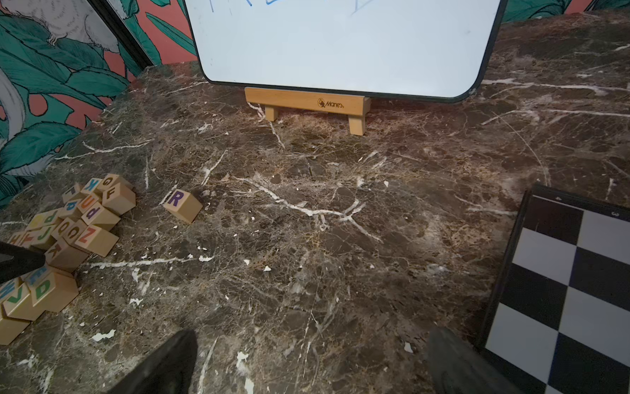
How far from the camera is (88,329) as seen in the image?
0.271 m

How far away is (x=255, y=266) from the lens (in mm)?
266

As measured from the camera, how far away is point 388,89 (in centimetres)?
29.0

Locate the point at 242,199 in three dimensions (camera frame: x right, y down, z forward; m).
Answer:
(-0.102, 0.004, 0.329)

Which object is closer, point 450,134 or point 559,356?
point 559,356

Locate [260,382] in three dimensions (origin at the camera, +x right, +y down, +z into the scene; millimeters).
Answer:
(-48, 152, 201)

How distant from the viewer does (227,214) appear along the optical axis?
0.320 meters

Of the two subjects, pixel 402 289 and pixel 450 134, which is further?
pixel 450 134

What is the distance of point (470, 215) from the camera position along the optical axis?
24.3 cm

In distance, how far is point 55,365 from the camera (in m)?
0.254

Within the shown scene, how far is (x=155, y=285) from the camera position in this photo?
28.4cm

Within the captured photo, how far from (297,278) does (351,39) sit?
0.262m

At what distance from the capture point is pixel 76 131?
1.984 ft

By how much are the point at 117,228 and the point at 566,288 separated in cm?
51.9

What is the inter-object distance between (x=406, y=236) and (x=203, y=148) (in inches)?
14.22

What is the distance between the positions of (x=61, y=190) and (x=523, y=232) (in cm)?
72.6

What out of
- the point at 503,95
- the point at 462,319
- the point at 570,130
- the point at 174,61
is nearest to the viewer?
the point at 462,319

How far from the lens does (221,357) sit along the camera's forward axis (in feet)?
0.721

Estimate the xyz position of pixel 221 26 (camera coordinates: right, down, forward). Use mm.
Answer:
(-144, -244, 369)

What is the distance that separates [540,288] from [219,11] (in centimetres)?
47.8

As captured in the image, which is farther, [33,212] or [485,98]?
[33,212]

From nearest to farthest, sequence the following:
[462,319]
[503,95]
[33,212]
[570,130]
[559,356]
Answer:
[559,356] < [462,319] < [570,130] < [503,95] < [33,212]

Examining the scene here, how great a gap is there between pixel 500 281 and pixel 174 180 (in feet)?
1.437
